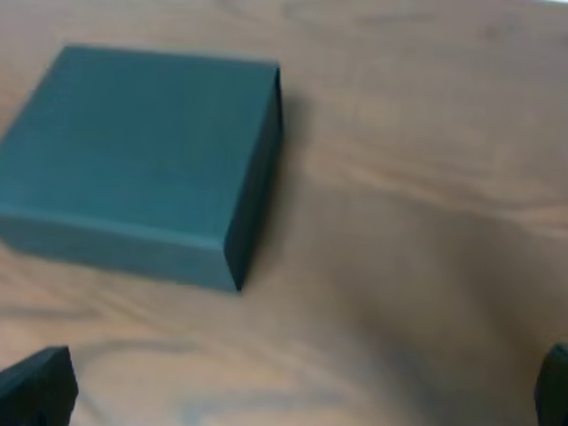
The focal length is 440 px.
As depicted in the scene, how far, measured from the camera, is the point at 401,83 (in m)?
0.476

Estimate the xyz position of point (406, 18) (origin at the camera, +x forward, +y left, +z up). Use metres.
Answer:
(0.535, -0.147, 0.234)

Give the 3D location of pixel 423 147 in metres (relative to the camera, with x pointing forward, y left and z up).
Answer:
(0.426, -0.135, 0.063)

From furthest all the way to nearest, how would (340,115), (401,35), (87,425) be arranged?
1. (401,35)
2. (340,115)
3. (87,425)

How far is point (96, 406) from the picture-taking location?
0.309 meters

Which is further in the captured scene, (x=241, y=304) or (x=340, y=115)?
(x=340, y=115)

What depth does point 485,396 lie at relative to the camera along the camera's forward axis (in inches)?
11.85

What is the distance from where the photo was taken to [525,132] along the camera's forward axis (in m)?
0.430

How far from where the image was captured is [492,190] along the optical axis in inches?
15.51

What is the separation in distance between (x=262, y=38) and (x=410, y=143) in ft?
0.739

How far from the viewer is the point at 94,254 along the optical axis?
339mm

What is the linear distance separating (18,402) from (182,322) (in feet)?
0.891

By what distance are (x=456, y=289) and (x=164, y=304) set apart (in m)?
0.231

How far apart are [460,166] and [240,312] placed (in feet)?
0.795

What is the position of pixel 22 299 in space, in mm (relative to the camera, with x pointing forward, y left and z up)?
(356, 215, -71)

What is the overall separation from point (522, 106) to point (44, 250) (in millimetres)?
470

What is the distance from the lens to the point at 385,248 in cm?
36.7

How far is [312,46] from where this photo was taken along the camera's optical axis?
0.515 meters

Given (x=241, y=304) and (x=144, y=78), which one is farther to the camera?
(x=144, y=78)

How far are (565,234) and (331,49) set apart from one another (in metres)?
0.309

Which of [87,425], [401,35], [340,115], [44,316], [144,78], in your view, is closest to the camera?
[87,425]

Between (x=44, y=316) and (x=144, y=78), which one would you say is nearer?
(x=44, y=316)

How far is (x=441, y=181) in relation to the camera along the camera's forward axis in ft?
1.320
